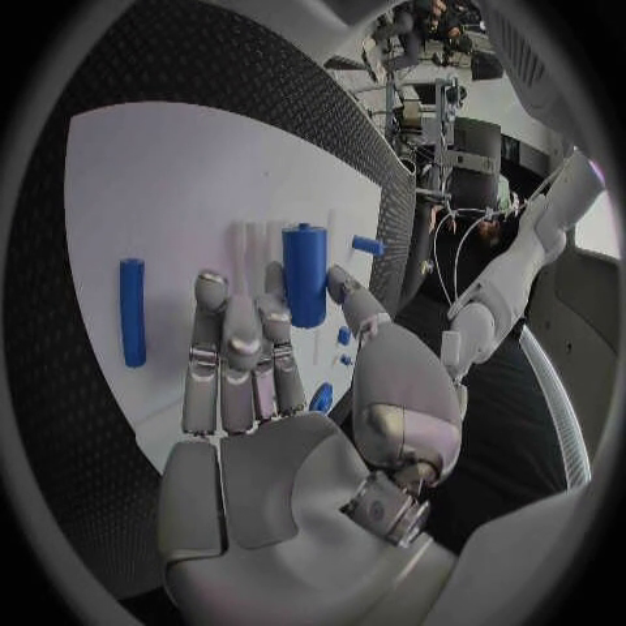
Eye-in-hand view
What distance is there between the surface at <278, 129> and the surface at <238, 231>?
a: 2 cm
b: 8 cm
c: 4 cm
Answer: b
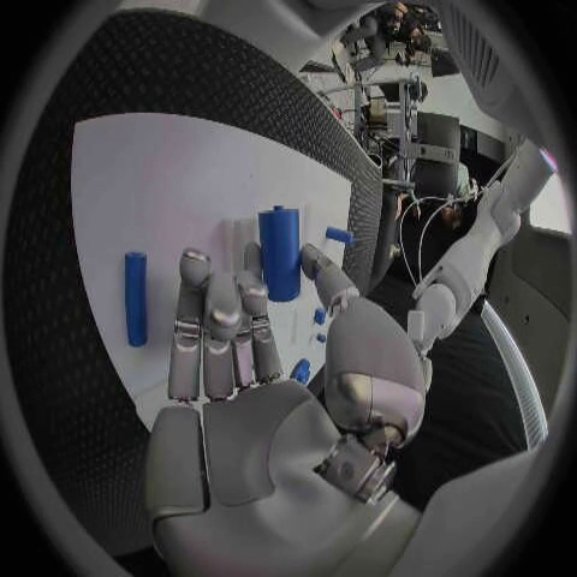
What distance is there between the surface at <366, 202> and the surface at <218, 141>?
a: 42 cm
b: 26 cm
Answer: a
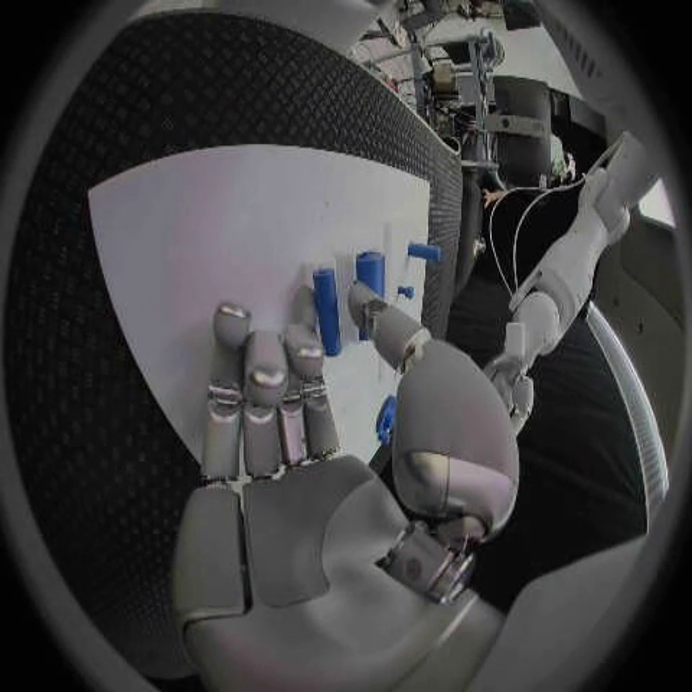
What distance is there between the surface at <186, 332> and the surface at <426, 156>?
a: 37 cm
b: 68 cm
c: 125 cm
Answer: a
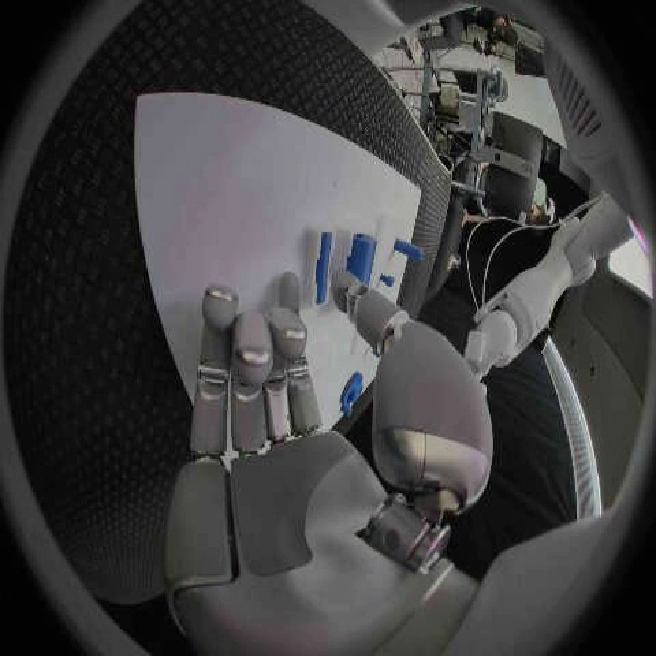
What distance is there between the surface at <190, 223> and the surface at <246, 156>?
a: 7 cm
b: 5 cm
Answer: b
